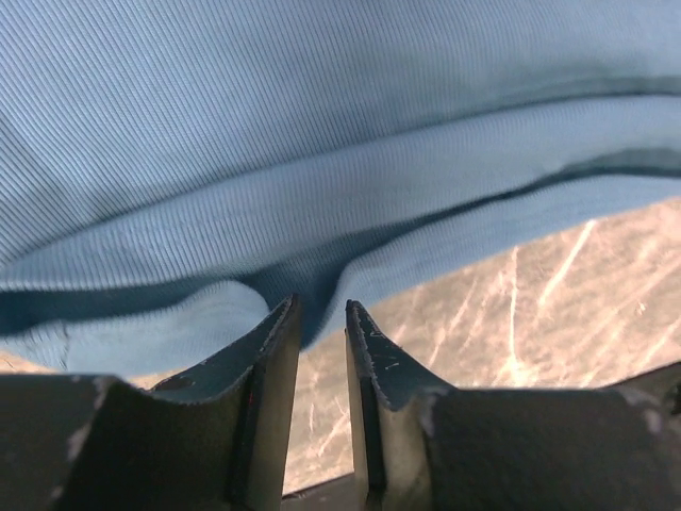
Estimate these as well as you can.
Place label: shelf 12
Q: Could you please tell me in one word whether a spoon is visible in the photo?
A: No
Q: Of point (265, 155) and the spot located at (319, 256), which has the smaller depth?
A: point (265, 155)
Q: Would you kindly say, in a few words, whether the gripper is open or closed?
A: It is open.
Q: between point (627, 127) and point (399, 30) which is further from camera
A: point (627, 127)
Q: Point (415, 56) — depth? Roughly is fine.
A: 14 cm
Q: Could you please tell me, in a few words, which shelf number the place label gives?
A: Shelf 12
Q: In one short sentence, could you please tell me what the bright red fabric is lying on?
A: The fabric is actually blue, and it is lying on a brownish surface with pale streaks.
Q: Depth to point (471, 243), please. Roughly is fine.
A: 18 cm
